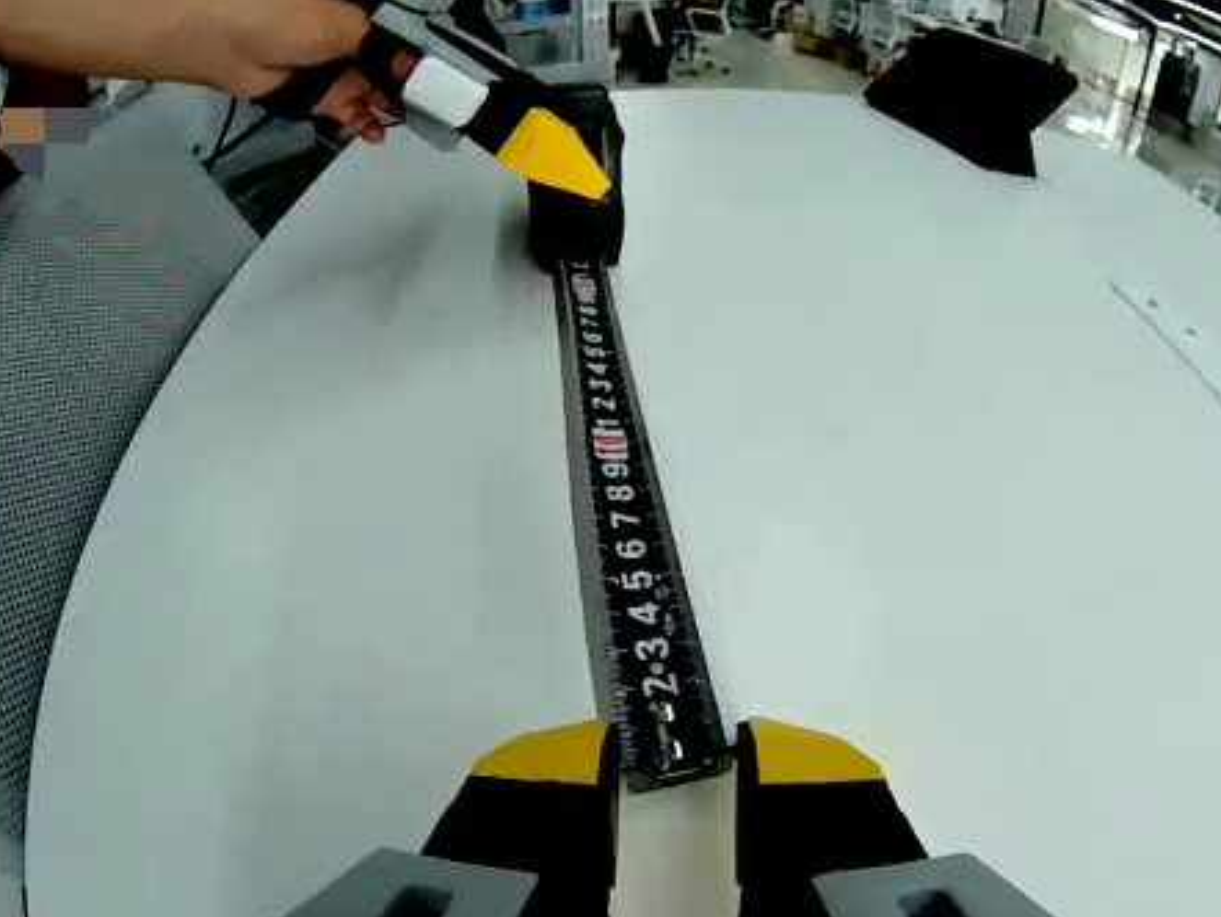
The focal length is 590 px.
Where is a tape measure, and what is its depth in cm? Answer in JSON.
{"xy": [661, 694], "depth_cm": 11.9}
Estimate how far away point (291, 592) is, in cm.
14.6
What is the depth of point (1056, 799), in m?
0.108
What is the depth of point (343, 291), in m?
0.260
